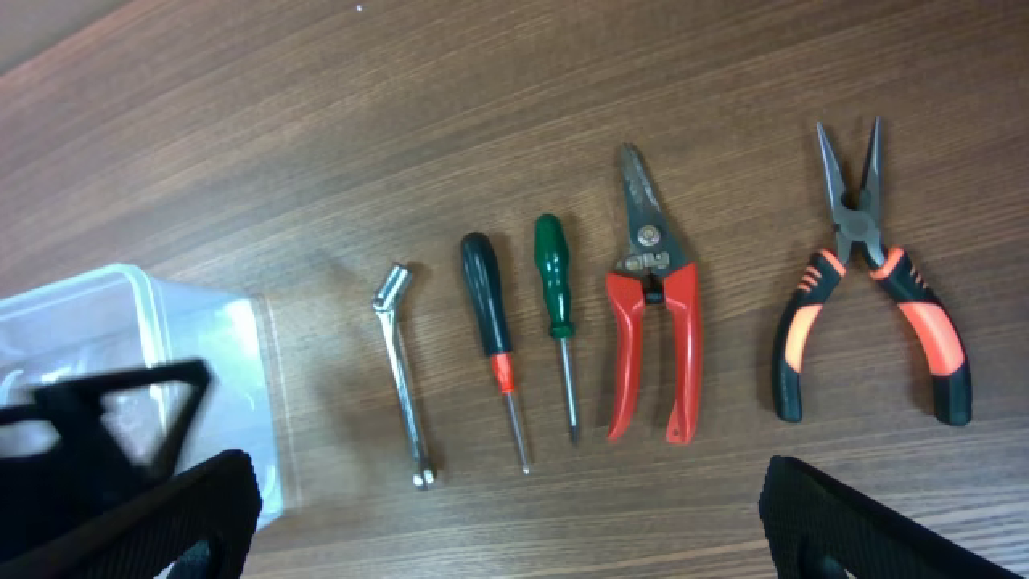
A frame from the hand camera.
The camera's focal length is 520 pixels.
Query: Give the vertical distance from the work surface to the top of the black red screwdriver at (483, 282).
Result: Its top is 20mm up.
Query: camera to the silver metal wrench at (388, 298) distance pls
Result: About 338mm from the camera.
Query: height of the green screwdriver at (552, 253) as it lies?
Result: It stands 18mm high.
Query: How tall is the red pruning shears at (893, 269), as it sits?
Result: It stands 17mm high.
